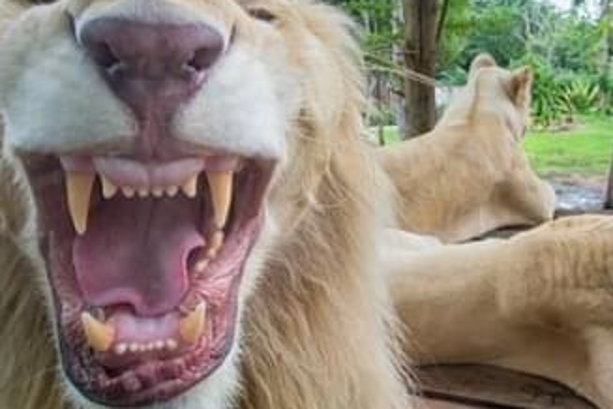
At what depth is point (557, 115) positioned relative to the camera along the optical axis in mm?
3507

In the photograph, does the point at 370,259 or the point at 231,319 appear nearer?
the point at 231,319

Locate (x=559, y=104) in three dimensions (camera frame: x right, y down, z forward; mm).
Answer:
(1461, -577, 3619)

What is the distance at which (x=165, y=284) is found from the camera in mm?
427

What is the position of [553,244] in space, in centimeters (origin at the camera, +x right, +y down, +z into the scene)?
(40, 6, 101)

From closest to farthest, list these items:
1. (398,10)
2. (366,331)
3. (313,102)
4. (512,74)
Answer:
(313,102) → (366,331) → (512,74) → (398,10)

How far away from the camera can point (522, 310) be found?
1.00 m

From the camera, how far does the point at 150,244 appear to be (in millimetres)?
440

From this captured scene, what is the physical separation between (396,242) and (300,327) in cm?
81

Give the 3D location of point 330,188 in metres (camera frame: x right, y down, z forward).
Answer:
(0.02, -0.01, 0.54)

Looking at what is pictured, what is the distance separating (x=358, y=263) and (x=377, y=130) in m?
0.21

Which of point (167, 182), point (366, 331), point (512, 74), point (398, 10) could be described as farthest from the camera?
point (398, 10)

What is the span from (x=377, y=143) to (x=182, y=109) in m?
0.37

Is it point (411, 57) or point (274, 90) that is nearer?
point (274, 90)

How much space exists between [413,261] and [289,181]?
29.2 inches

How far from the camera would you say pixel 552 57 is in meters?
4.75

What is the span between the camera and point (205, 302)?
426 millimetres

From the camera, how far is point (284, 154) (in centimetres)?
44

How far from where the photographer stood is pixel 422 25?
8.47ft

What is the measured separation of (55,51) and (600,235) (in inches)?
34.1

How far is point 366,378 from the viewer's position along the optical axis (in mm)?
568

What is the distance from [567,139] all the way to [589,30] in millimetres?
2439

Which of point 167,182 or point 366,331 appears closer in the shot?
point 167,182
